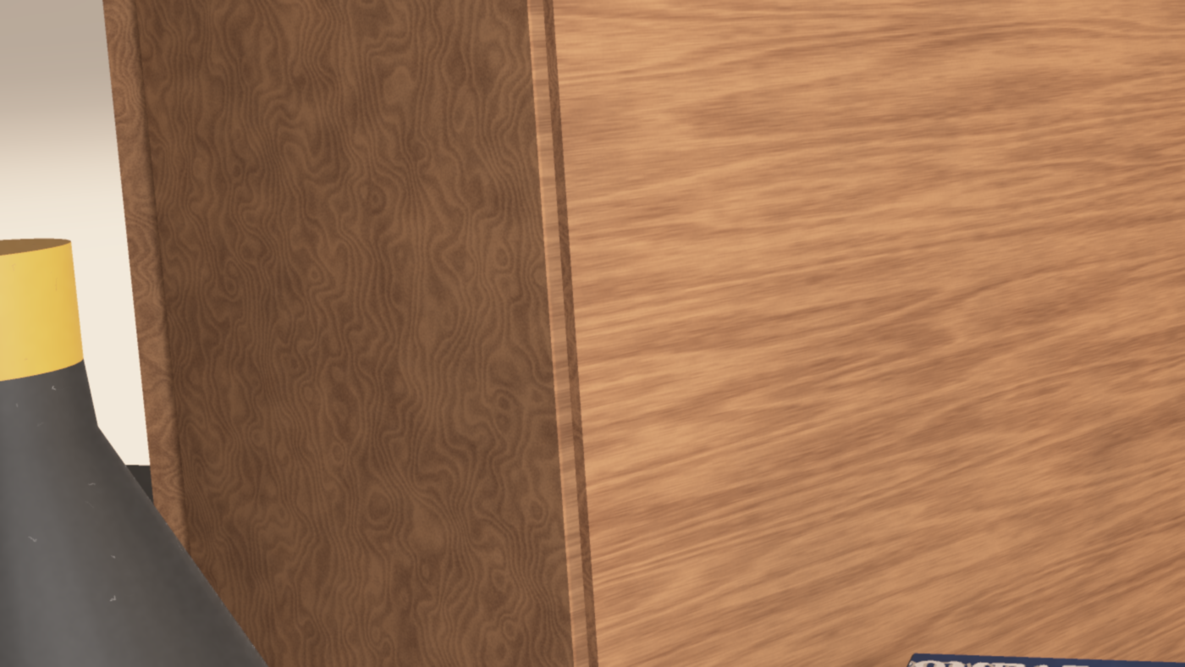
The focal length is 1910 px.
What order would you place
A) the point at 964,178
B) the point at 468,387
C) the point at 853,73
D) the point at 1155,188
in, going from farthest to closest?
1. the point at 1155,188
2. the point at 964,178
3. the point at 853,73
4. the point at 468,387

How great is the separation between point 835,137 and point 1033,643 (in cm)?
18.3

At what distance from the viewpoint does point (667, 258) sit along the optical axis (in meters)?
0.473

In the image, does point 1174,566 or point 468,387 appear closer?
point 468,387

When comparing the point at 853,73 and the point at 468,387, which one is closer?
the point at 468,387

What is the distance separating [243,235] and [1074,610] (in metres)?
0.285

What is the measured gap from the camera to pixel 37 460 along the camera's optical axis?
0.246 m

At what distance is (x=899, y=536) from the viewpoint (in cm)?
54.4

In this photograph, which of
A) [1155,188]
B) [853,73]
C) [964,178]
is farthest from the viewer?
[1155,188]

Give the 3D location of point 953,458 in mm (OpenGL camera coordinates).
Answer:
(106, -37, -559)

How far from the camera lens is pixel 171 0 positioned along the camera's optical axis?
1.823ft

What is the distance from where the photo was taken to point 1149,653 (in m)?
0.640

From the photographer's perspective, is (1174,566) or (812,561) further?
(1174,566)

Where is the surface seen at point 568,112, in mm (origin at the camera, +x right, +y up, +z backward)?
(-6, 52, -448)

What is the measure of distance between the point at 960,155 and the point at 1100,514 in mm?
139

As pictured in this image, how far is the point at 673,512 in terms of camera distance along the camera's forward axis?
480 mm

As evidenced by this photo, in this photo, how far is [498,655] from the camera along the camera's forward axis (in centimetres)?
48.7

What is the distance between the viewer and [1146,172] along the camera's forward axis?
2.036ft

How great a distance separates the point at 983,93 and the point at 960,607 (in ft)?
0.497

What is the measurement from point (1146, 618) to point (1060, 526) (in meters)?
0.064

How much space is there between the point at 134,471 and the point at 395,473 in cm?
571.3

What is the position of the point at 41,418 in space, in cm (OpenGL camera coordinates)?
(-7.1, -1.1, -24.7)

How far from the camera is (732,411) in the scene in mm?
493
